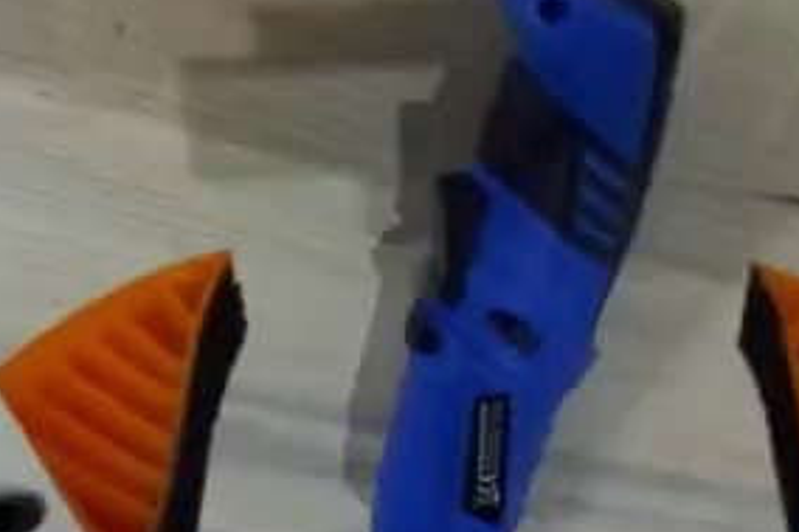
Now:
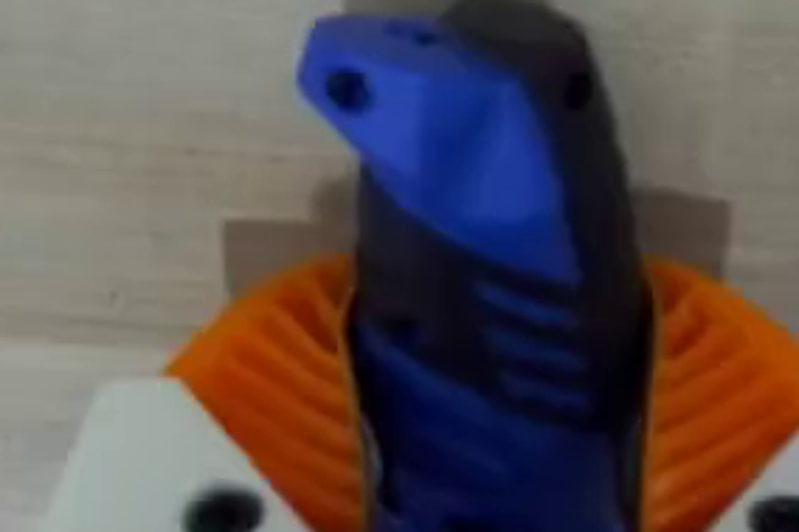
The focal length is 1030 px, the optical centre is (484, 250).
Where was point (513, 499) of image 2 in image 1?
[538, 292]
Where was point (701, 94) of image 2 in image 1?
[695, 54]
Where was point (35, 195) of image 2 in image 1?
[209, 12]
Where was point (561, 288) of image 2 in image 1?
[616, 157]
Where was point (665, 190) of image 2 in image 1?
hidden
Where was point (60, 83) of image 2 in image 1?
out of view
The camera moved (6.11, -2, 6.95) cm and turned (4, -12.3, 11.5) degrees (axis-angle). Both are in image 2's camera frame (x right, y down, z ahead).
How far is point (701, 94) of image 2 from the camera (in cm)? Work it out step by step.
In image 1: (695, 54)
Lens distortion: small
Without the rotation = (695, 54) rotated by (-4, 12.3, -11.5) degrees = (894, 54)
Parallax in x = 894 - 701 = 193 px
Pixels from centre = 894 - 484 = 410 px
Depth = (focal length · move right - pixels from centre · move ahead) / parallax = (1030 · 6.11 - 410 · 6.95) / 193 = (6293.3 - 2849.5) / 193 = 3443.8 / 193 = 17.8 cm
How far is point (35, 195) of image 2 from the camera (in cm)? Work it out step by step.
In image 1: (209, 12)
Lens distortion: small
Without the rotation = (209, 12) rotated by (-4, 12.3, -11.5) degrees = (404, 129)
Parallax in x = 404 - 35 = 369 px
Pixels from centre = 404 - 484 = -80 px
Depth = (focal length · move right - pixels from centre · move ahead) / parallax = (1030 · 6.11 - (-80) · 6.95) / 369 = (6293.3 - (-556)) / 369 = 6849.3 / 369 = 18.6 cm
